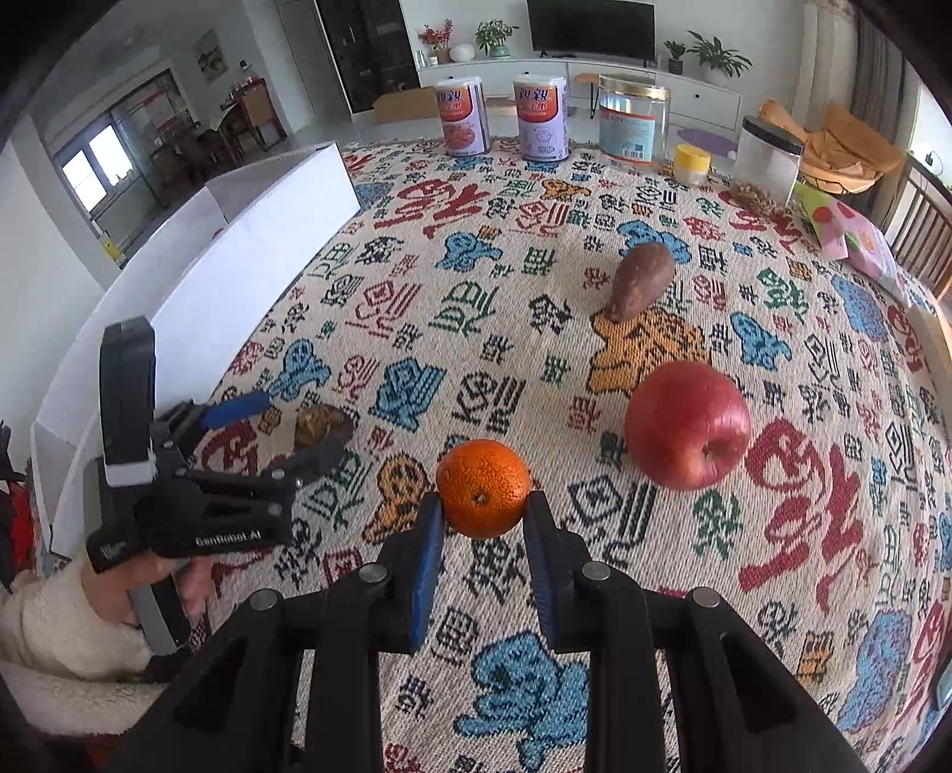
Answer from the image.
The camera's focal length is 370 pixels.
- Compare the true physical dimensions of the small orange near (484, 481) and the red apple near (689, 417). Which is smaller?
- the small orange
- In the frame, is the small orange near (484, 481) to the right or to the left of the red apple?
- left
